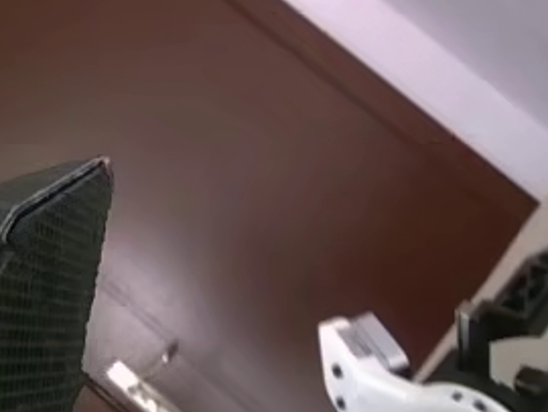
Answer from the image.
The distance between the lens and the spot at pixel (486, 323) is 0.4 m.
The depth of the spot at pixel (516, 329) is 0.4 m.
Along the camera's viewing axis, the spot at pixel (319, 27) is 1.4 m out.
